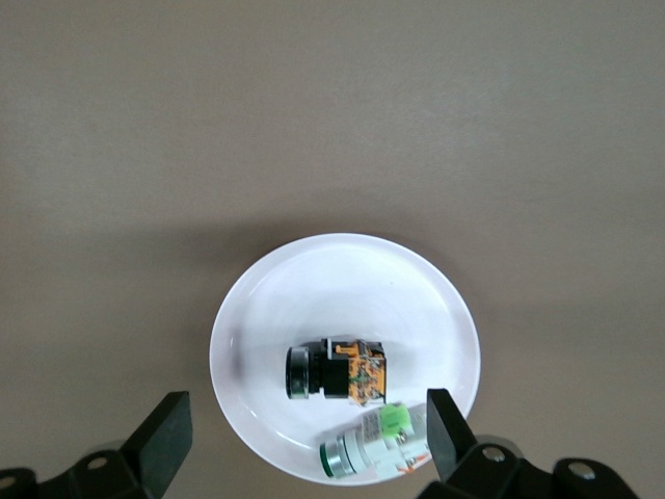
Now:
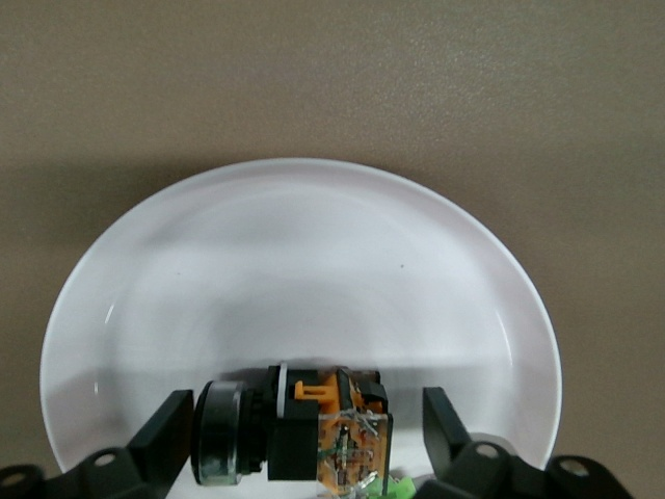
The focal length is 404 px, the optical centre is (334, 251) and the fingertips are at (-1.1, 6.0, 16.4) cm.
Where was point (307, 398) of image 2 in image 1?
[343, 352]
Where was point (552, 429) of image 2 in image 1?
[477, 365]
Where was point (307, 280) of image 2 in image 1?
[340, 292]
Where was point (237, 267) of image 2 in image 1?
[304, 287]
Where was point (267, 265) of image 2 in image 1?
[320, 286]
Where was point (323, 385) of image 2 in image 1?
[351, 347]
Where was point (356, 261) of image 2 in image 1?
[366, 281]
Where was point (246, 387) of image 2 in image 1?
[310, 350]
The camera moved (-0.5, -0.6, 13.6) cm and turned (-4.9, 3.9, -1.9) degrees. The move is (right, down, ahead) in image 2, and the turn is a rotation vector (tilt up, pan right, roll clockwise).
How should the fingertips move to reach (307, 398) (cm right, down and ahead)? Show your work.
Match in image 1: (343, 352)
Lens distortion: small
With the camera's turn undone = (343, 352) rotated by (4.9, -3.9, 1.9) degrees = (313, 316)
Shift in y = 316 - 398 = -82 px
Pixels from centre = 316 - 251 = 65 px
Depth = (focal length × move down - pixels from centre × move ahead) / shift = (404 × (-0.6) - 65 × 13.6) / (-82) = (-242.4 - 884) / (-82) = -1126.4 / (-82) = 13.7 cm
Right of the camera = (x - centre x) × depth / focal length = (307 - 334) × 13.7 / 404 = -0.9 cm
Down from the camera = (y - centre y) × depth / focal length = (398 - 251) × 13.7 / 404 = 5.0 cm
From the fingertips = (right, down, depth) - fingertips = (-0.9, 5.0, 13.7) - (-1.1, 6.0, 16.4) = (0.2, -1.0, -2.7) cm
Between the fingers? maybe
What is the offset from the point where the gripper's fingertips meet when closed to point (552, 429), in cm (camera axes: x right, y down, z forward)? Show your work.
Match in image 1: (477, 365)
Lens distortion: small
With the camera's turn undone = (477, 365) rotated by (4.9, -3.9, 1.9) degrees = (441, 331)
Shift in x = 441 - 552 = -111 px
Pixels from centre = 441 - 334 = 107 px
Depth = (focal length × move right - pixels from centre × move ahead) / shift = (404 × (-0.5) - 107 × 13.6) / (-111) = (-202 - 1455.2) / (-111) = -1657.2 / (-111) = 14.9 cm
Right of the camera = (x - centre x) × depth / focal length = (552 - 334) × 14.9 / 404 = 8.0 cm
Down from the camera = (y - centre y) × depth / focal length = (429 - 251) × 14.9 / 404 = 6.6 cm
From the fingertips = (right, down, depth) - fingertips = (8.0, 6.6, 14.9) - (-1.1, 6.0, 16.4) = (9.1, 0.6, -1.5) cm
Between the fingers? no
